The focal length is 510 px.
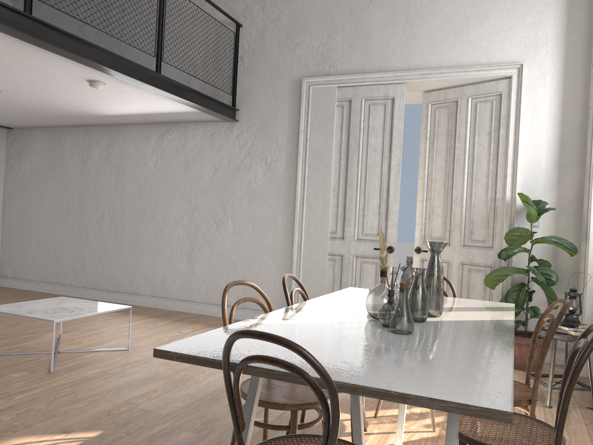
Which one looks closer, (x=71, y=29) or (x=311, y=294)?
(x=311, y=294)

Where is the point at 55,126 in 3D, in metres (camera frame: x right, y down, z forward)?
(-3.55, -1.48, 7.59)

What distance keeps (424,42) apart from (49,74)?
12.4ft

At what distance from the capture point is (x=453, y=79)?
17.7 feet

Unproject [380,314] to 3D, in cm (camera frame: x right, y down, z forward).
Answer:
(37, 39, 227)

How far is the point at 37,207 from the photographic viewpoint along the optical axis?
25.4 feet

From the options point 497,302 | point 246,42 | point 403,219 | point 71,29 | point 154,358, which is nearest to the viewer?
point 497,302

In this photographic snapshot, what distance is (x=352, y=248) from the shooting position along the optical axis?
5815 millimetres

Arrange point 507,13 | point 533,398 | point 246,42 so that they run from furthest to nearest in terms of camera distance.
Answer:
point 246,42
point 507,13
point 533,398

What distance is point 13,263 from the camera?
793 cm

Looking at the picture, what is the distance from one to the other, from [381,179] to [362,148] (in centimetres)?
43

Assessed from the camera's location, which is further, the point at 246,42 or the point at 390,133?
the point at 246,42

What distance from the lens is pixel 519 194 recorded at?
5031 millimetres

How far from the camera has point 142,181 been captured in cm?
698

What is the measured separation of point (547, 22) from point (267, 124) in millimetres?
3153

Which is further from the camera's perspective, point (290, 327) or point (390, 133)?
point (390, 133)

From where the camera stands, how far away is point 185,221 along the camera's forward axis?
670 centimetres

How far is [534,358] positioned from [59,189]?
21.6 feet

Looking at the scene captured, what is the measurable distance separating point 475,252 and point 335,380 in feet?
14.2

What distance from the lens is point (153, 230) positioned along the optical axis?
689cm

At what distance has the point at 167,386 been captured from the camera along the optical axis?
3.70 meters

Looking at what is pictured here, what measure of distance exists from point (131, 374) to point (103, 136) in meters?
4.36

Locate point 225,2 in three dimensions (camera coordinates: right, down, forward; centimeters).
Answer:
(-90, -284, 650)
